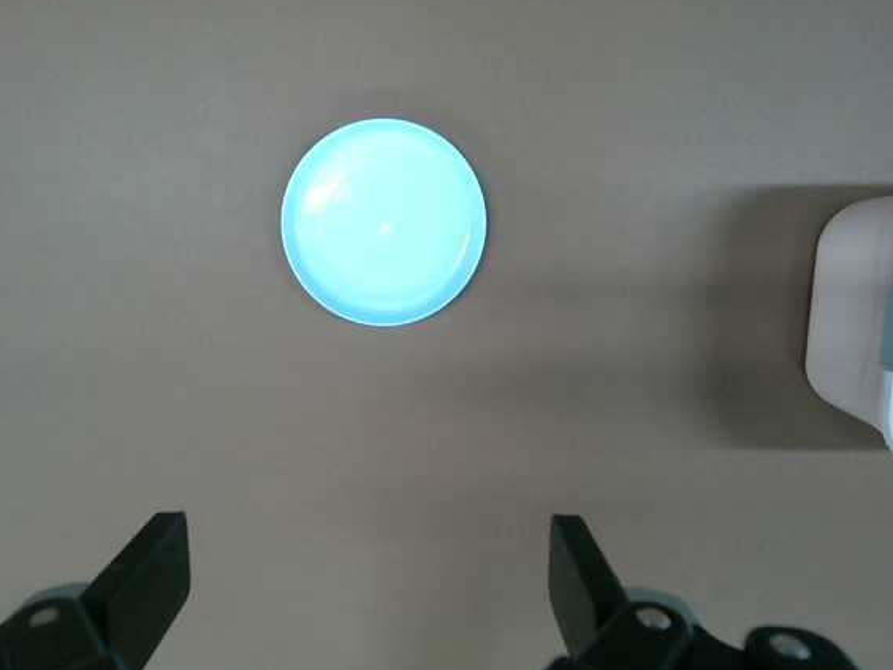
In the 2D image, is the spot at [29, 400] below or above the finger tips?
Above

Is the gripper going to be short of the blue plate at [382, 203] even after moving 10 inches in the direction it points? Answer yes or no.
Yes

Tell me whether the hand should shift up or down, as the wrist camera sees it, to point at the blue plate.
Up

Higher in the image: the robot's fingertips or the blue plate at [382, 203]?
The blue plate at [382, 203]

